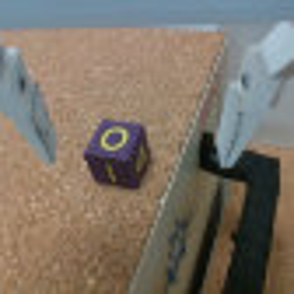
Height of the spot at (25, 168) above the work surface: 0 millimeters
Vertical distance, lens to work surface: 216 millimeters
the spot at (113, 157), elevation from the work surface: 34 millimeters
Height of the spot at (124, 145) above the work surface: 34 millimeters
